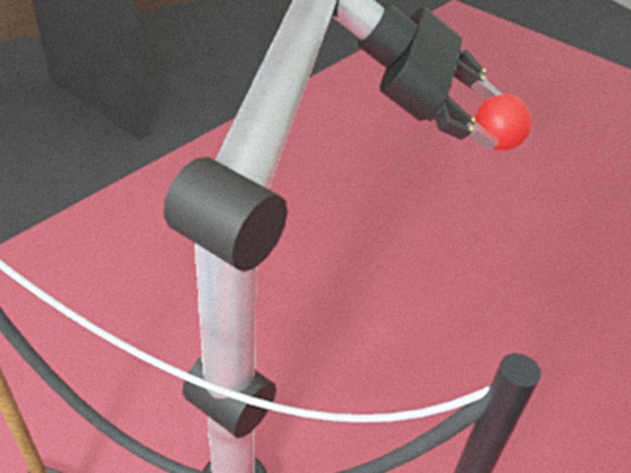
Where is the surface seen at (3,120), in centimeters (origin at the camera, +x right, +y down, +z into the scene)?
(-105.4, -39.0, 231.2)

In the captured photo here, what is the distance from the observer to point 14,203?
6.605 feet

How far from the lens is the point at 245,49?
276.3 centimetres

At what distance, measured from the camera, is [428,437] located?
36.9 cm

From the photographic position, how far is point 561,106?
1.28 metres

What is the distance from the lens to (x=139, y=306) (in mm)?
868

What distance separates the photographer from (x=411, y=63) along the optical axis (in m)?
0.75

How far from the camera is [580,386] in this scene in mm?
822

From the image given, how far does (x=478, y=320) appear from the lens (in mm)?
888

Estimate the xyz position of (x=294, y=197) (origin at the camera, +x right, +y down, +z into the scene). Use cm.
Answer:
(-3.2, -5.9, 104.5)

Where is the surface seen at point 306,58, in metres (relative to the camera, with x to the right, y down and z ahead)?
(-0.008, -0.150, 0.588)

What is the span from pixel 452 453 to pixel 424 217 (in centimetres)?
38.8

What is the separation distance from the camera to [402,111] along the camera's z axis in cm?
123.6
